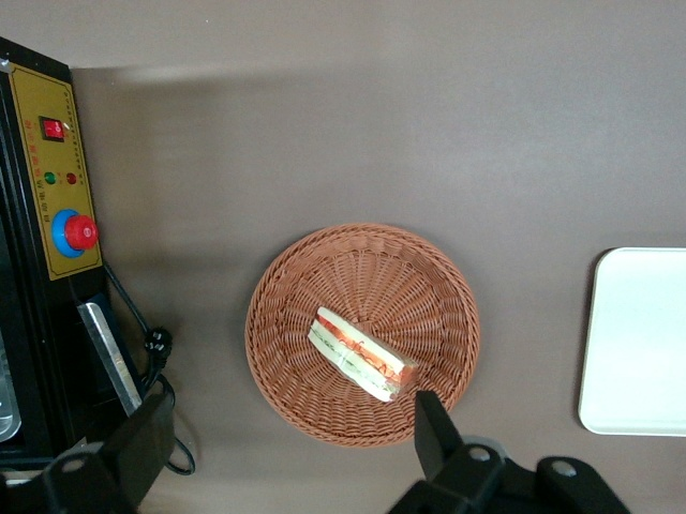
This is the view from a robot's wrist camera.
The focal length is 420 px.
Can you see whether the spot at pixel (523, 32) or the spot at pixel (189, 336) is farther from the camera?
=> Of the spot at pixel (523, 32) and the spot at pixel (189, 336), the one with the larger depth is the spot at pixel (189, 336).
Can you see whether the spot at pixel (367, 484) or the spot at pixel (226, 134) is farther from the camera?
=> Of the spot at pixel (367, 484) and the spot at pixel (226, 134), the one with the larger depth is the spot at pixel (367, 484).
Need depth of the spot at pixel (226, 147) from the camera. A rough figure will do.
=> From the lens, the spot at pixel (226, 147) is about 21 in away.
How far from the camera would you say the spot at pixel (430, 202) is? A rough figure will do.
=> The camera's distance to the spot at pixel (430, 202) comes out to 21 in.
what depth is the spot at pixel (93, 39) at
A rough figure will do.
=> The z-distance from the camera to the spot at pixel (93, 39) is 20 in.
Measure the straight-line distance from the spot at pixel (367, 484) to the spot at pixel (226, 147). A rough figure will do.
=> Measured in 3D, the distance from the spot at pixel (367, 484) to the spot at pixel (226, 147) is 21 in.
